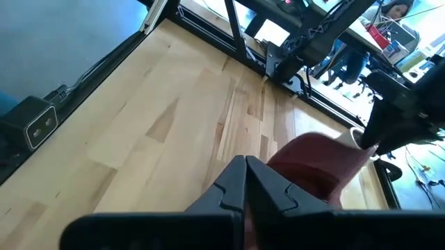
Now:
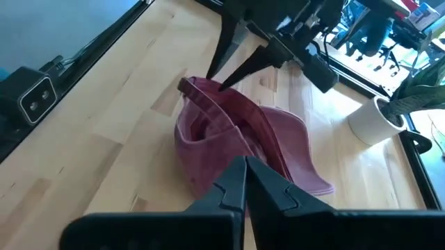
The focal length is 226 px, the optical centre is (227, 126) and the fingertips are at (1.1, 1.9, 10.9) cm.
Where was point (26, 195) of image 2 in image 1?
[23, 219]
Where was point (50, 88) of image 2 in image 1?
[53, 116]
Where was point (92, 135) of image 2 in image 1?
[89, 161]
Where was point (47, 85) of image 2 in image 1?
[51, 113]
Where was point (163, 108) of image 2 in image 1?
[157, 135]
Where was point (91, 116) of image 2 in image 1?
[88, 142]
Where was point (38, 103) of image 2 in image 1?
[41, 130]
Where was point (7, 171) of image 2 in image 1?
[4, 196]
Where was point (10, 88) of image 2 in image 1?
[18, 117]
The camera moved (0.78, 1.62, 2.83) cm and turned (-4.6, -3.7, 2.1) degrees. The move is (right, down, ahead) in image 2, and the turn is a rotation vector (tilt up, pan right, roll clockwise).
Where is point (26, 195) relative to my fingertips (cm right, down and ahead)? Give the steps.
In image 1: (23, 219)
Lens distortion: small
Corrected for the turn = (23, 219) rotated by (4.6, 3.7, -2.1) degrees = (56, 201)
Shift in x = 56 - 26 = 30 px
Pixels from centre = 56 - 227 = -171 px
Depth = (focal length × move right - pixels from centre × move ahead) / shift = (226 × 0.78 - (-171) × 2.83) / 30 = (176.28 - (-483.93)) / 30 = 660.21 / 30 = 22.0 cm
Right of the camera ≈ -19.9 cm
Down from the camera ≈ 6.8 cm
Offset = (right, down, depth) - fingertips = (-19.9, 6.8, 22.0) - (1.1, 1.9, 10.9) = (-21.0, 4.9, 11.1) cm
Is that point where the fingertips would close? no
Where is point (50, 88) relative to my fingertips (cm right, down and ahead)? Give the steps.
In image 1: (53, 116)
Lens distortion: small
Corrected for the turn = (53, 116) rotated by (4.6, 3.7, -2.1) degrees = (74, 104)
Shift in x = 74 - 50 = 24 px
Pixels from centre = 74 - 227 = -153 px
Depth = (focal length × move right - pixels from centre × move ahead) / shift = (226 × 0.78 - (-153) × 2.83) / 24 = (176.28 - (-432.99)) / 24 = 609.27 / 24 = 25.4 cm
Right of the camera ≈ -20.2 cm
Down from the camera ≈ -4.4 cm
Offset = (right, down, depth) - fingertips = (-20.2, -4.4, 25.4) - (1.1, 1.9, 10.9) = (-21.3, -6.3, 14.5) cm
Is that point where the fingertips would close? no
